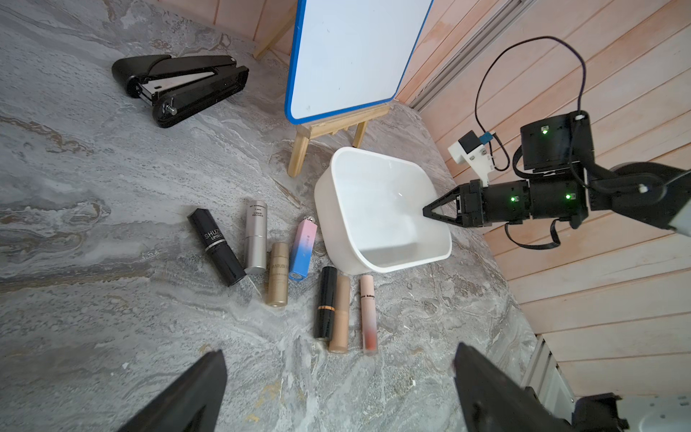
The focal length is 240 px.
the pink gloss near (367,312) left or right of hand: Right
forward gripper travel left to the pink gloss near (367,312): 16.5 centimeters
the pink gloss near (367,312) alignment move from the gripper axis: Right: 3.7 centimeters, down: 15.0 centimeters
